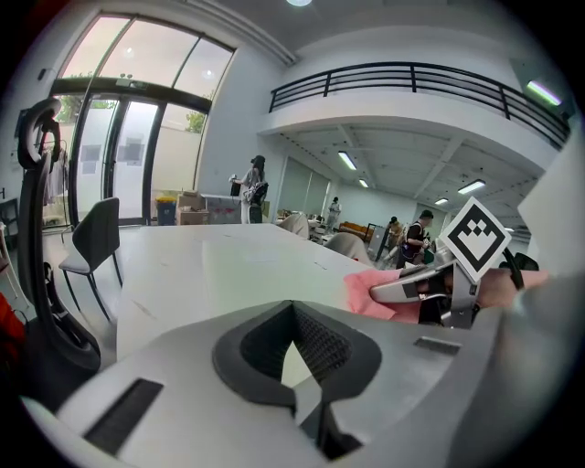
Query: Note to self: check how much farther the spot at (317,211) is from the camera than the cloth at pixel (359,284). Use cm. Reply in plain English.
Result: 615 cm more distance.
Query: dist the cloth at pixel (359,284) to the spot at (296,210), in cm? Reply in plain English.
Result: It comes to 524 cm.
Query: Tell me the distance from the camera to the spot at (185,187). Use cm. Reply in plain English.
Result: Approximately 244 cm.
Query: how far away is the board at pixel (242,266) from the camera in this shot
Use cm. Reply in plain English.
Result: About 36 cm from the camera.
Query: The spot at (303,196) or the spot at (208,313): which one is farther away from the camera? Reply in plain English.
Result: The farther one is the spot at (303,196).
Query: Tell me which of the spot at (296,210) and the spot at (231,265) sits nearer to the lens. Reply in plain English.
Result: I'd say the spot at (231,265).
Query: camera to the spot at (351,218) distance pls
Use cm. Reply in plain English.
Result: Depth: 610 cm.
